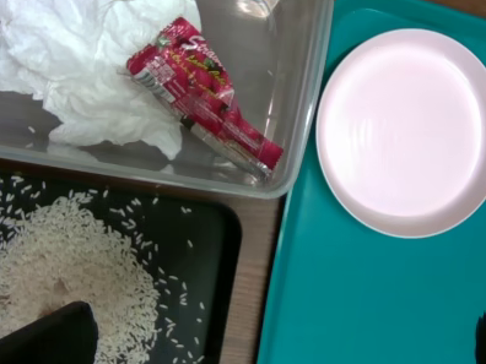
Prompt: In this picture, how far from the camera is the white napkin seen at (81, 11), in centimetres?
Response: 28.7 cm

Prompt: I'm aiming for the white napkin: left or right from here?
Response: left

